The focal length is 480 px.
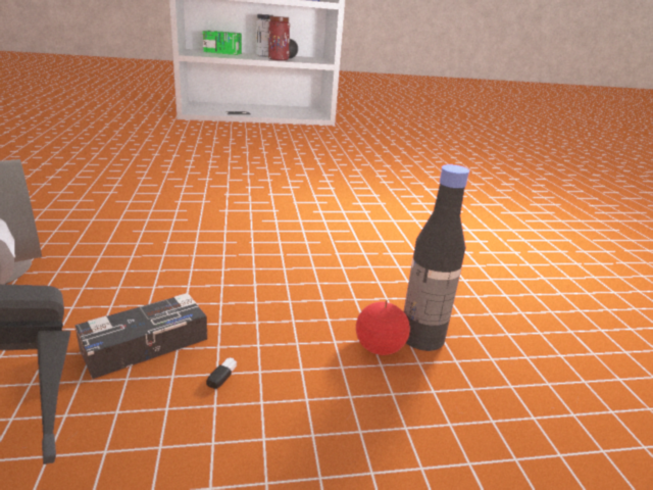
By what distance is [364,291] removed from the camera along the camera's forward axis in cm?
72.8

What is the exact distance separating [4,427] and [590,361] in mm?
666

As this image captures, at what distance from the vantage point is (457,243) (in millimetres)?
550

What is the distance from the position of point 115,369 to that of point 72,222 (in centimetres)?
44.5

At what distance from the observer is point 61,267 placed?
0.724 m

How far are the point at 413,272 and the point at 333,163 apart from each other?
0.788 m

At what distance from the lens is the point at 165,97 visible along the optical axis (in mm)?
2013

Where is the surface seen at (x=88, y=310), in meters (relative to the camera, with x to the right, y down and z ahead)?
(-0.316, 0.087, 0.632)

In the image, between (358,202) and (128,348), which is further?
(358,202)

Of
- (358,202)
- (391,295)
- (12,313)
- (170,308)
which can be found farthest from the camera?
(358,202)

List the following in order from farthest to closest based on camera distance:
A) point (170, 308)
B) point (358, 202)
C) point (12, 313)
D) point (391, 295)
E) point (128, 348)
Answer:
point (358, 202)
point (391, 295)
point (170, 308)
point (128, 348)
point (12, 313)

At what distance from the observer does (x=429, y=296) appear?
1.884 feet

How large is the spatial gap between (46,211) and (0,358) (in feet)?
1.442

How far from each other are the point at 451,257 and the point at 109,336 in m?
0.396

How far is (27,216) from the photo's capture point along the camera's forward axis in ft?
1.331

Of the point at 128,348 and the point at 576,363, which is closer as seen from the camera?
the point at 128,348

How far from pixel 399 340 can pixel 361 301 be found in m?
0.142

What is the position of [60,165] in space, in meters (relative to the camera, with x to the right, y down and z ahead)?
(-0.635, -0.189, 1.140)

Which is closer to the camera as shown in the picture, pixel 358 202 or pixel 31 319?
pixel 31 319

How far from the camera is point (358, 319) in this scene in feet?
1.923

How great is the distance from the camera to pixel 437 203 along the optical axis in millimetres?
547

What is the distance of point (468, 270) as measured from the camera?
0.815 meters

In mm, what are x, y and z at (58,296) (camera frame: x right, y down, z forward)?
(-199, 38, 354)
